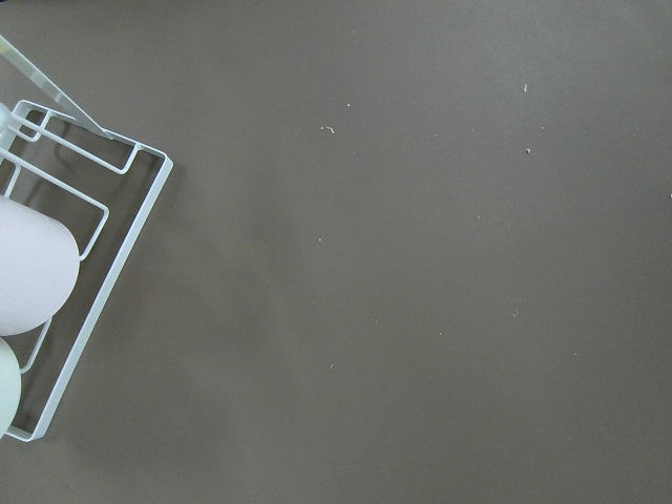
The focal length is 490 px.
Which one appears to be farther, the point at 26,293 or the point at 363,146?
the point at 363,146

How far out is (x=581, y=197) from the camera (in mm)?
387

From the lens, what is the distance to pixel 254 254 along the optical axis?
1.238 feet

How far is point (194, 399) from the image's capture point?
0.356 meters

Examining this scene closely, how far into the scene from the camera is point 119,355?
1.189 ft

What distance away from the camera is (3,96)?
40.1cm

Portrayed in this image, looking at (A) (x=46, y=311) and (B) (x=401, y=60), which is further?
(B) (x=401, y=60)

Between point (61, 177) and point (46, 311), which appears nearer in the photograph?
point (46, 311)

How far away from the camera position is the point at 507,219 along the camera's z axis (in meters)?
0.383

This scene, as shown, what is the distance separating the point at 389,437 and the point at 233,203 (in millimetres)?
212

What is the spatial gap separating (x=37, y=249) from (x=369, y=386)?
0.758 ft

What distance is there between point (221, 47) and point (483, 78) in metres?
0.222

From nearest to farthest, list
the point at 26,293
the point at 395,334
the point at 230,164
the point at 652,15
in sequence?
the point at 26,293 < the point at 395,334 < the point at 230,164 < the point at 652,15

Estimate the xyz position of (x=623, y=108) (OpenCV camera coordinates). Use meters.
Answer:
(0.236, -0.121, 0.401)

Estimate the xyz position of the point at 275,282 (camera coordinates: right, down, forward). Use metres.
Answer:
(-0.047, 0.021, 0.373)

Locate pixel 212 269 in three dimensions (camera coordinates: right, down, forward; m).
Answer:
(-0.095, 0.011, 0.375)

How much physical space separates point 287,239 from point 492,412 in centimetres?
19.9

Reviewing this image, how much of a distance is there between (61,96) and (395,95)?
0.251 meters

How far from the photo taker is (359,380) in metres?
0.359

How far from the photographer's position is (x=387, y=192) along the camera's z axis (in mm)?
387

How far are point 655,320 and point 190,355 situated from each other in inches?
13.80

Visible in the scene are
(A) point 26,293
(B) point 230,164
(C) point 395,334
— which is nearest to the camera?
(A) point 26,293

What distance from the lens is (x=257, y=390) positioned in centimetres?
35.8
